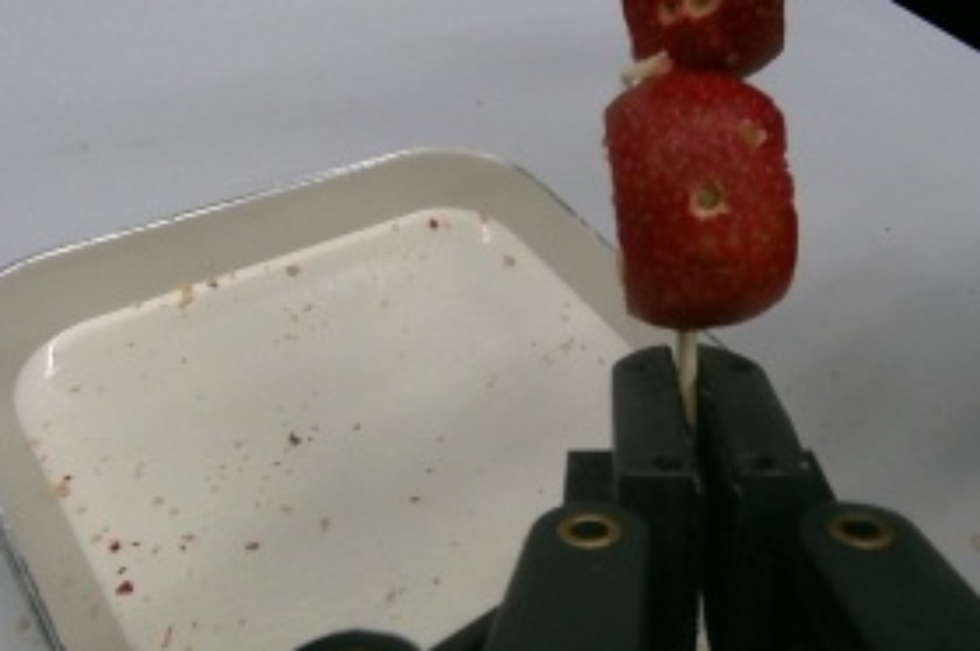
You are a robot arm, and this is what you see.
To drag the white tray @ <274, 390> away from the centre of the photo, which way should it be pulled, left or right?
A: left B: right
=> A
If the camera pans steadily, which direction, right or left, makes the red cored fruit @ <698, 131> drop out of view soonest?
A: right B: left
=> B
